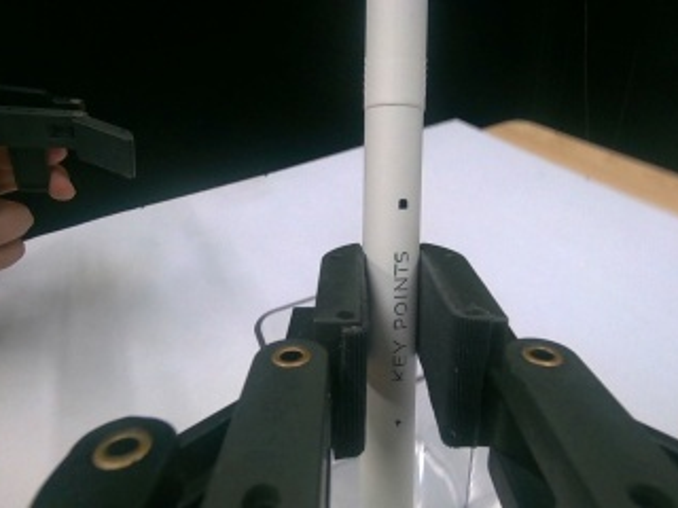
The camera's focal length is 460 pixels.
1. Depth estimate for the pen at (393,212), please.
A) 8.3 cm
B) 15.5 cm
A
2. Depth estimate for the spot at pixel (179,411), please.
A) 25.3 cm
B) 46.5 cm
A
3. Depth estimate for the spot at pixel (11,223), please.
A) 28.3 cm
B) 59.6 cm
A
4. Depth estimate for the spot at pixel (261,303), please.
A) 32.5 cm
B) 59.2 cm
A
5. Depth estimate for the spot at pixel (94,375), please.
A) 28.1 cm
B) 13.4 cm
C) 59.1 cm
A
